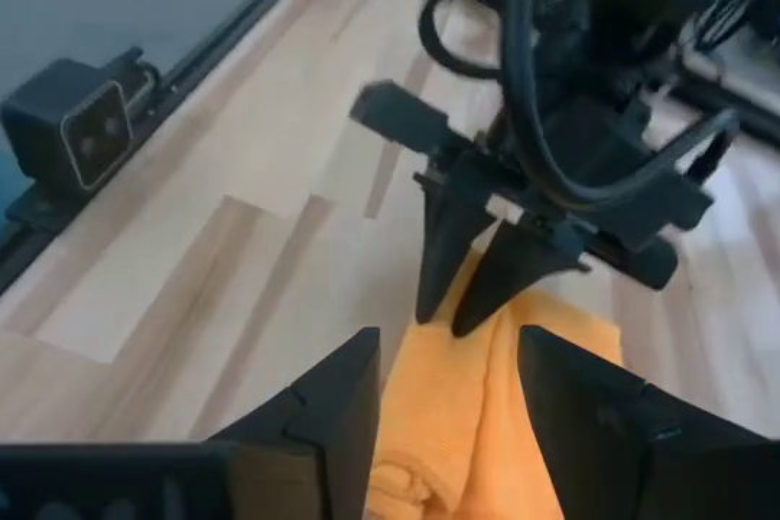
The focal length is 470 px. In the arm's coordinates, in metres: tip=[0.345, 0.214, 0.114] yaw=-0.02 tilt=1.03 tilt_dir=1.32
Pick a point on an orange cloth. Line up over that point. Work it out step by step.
Orange cloth: at (457, 461)
Spot straight below the gripper: (326, 465)
Error right in the image ≈ 0.060 m
Error up in the image ≈ 0.004 m
Image right, in the arm's axes = (cos(yaw), sin(yaw)) = (cos(-0.02), sin(-0.02)) = (1.000, -0.020)
Image up, in the arm's axes = (-sin(yaw), cos(yaw)) = (0.020, 1.000)
Move = error right × image right + error up × image up = 0.060 × (1.000, -0.020) + 0.004 × (0.020, 1.000) = (0.060, 0.003) m
New position = tip + move = (0.345, 0.214) + (0.060, 0.003) = (0.405, 0.217) m
Distance to move = √(0.060² + 0.003²) = 0.060 m
Lined up already (within 0.02 m)? 0.060 ≥ 0.02, so no
